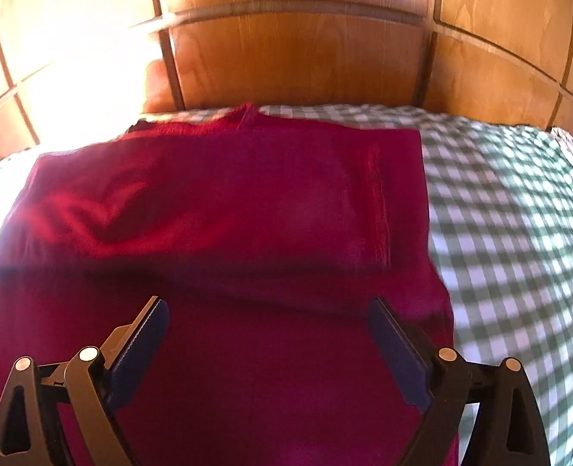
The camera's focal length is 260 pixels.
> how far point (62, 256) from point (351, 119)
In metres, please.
roughly 0.313 m
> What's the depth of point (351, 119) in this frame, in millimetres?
Its depth is about 286 mm.
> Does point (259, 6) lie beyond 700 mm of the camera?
no
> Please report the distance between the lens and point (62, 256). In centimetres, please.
Close to 13.4 cm.
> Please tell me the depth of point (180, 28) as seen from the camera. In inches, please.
Roughly 10.8 in.
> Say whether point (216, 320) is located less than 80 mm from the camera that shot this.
no
